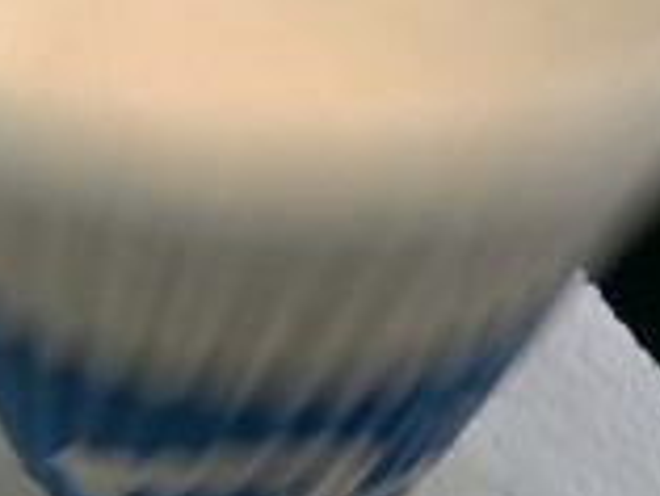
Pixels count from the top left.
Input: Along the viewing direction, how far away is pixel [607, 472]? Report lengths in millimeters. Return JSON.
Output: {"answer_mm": 140}
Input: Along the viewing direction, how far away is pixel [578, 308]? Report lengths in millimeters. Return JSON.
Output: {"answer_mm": 154}
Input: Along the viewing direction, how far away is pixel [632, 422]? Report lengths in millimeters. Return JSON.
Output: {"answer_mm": 145}
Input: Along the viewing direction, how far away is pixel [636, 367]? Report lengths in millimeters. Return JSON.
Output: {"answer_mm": 150}
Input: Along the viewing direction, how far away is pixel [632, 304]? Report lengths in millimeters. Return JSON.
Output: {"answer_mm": 101}
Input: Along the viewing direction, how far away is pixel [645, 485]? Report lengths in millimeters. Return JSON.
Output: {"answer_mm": 140}
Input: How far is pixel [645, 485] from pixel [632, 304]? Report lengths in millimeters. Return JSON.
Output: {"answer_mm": 49}
